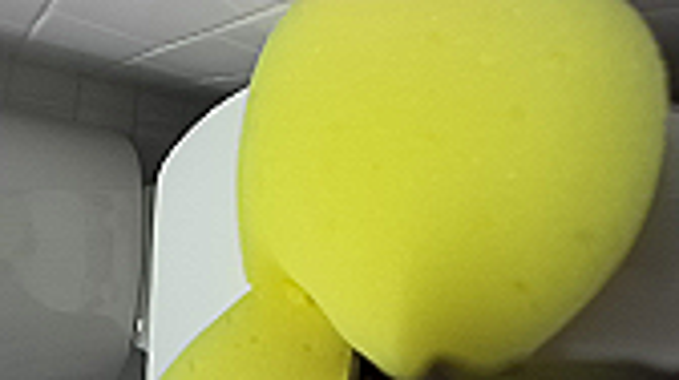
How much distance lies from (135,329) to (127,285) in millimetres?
66

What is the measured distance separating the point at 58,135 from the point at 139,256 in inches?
6.66

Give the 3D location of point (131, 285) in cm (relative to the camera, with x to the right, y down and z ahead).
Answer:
(-24.1, 11.2, 42.7)

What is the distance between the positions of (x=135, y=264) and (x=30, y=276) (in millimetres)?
98

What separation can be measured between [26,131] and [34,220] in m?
0.105

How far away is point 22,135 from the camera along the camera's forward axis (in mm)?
387

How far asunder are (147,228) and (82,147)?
0.394 feet

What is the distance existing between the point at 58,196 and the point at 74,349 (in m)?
0.180

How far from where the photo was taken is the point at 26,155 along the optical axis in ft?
1.243

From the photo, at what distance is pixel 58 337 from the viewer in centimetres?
39.1

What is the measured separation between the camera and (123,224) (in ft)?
1.372

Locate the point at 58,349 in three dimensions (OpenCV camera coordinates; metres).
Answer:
(-0.306, 0.177, 0.395)

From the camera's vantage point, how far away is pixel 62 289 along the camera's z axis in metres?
0.385

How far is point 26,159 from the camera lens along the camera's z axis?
37.7cm

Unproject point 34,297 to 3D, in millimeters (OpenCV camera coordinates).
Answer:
(-312, 110, 369)

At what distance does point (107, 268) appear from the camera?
0.410m

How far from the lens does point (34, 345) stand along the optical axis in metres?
0.377

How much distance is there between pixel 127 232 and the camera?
1.378 feet
